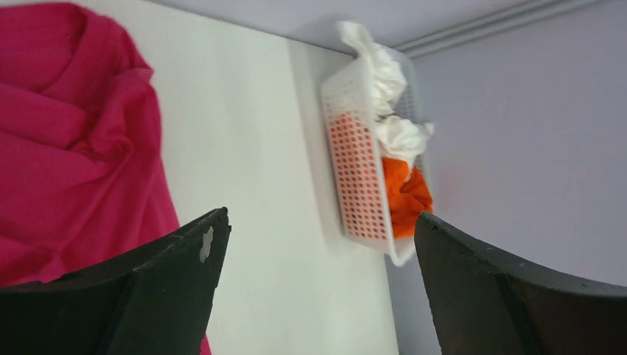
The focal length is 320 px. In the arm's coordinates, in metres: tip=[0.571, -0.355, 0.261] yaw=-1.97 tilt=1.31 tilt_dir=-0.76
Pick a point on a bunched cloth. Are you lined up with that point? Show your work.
Bunched cloth: at (66, 133)
Where the gripper would land if lowered vertically: (123, 238)
Gap right in the image ~ -0.055 m
Gap up in the image ~ 0.078 m
Image right, in the arm's axes = (cos(yaw), sin(yaw)) = (cos(-1.97), sin(-1.97)) = (-0.389, -0.921)
Image up, in the arm's axes = (-sin(yaw), cos(yaw)) = (0.921, -0.389)
Move = gap right * image right + gap up * image up = -0.055 * (-0.389, -0.921) + 0.078 * (0.921, -0.389) = (0.093, 0.020) m
Goal = tip + move = (0.571, -0.355) + (0.093, 0.020) = (0.664, -0.335) m
Length of the move = sqrt(0.093**2 + 0.020**2) = 0.095 m
Lined up (within 0.02 m)? 0.095 >= 0.02, so no
